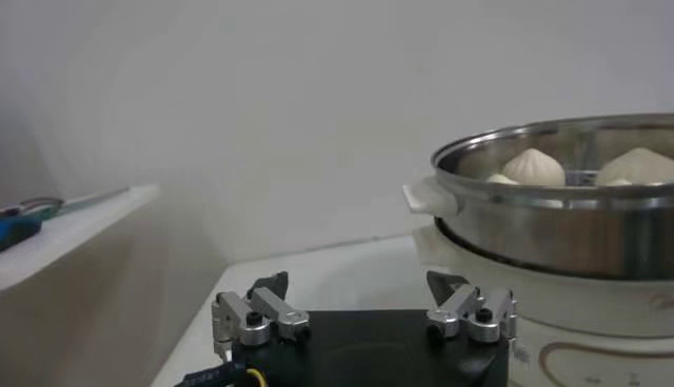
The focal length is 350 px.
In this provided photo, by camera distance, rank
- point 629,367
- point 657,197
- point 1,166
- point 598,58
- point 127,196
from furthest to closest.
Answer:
point 1,166
point 598,58
point 127,196
point 629,367
point 657,197

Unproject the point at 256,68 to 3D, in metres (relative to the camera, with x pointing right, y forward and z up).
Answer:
(-0.152, 0.626, 0.232)

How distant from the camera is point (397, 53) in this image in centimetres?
61.7

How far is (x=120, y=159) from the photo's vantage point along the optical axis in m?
0.677

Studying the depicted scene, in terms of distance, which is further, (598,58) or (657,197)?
(598,58)

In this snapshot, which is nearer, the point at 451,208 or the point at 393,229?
the point at 451,208

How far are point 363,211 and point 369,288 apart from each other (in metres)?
0.190

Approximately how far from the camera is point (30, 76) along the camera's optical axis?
0.627 meters

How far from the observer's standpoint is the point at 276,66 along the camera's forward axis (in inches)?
24.58

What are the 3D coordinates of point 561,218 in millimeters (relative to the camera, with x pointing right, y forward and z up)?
(164, 254, -16)

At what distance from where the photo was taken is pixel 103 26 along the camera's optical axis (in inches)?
23.69

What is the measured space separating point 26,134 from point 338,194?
61.2cm

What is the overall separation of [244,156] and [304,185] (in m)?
0.130

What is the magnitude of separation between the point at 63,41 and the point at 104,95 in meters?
0.106

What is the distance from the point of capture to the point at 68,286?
30.02 inches

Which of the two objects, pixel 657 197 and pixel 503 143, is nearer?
pixel 657 197

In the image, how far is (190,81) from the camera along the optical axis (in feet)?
2.074

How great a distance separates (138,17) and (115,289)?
568mm

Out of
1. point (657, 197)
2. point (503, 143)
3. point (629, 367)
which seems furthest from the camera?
point (503, 143)

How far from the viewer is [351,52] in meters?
0.616

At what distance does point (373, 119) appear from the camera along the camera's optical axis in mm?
654

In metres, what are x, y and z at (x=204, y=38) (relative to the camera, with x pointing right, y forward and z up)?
(-0.240, 0.608, 0.280)

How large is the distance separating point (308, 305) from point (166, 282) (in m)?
0.395
